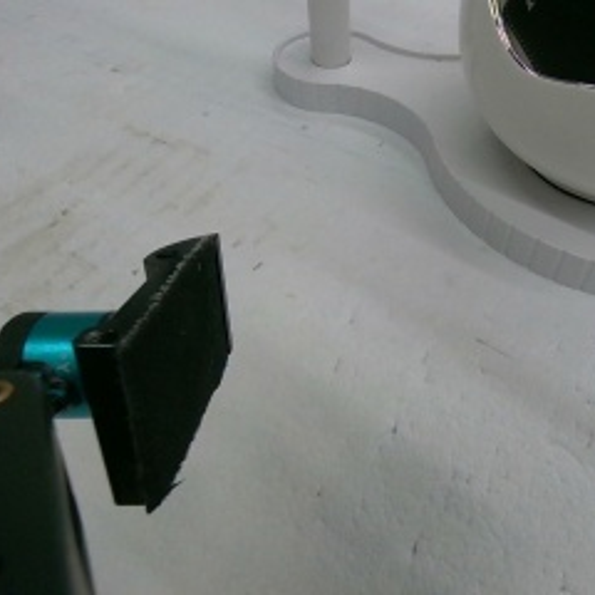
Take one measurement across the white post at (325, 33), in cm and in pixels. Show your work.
Real size ≈ 1.9 cm
Edges: (310, 35), (349, 32)
Apparent size = √((349 - 310)² + (35 - 32)²) = 39 px
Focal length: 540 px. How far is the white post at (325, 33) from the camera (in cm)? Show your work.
Distance from the camera = focal length × real size / apparent size = 540 × 1.9 / 39 = 26.3 cm
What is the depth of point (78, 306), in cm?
18.5
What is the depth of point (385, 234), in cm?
21.0
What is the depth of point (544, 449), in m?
0.156
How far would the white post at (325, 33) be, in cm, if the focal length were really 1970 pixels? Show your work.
Distance from the camera = focal length × real size / apparent size = 1970 × 1.9 / 39 = 96.0 cm
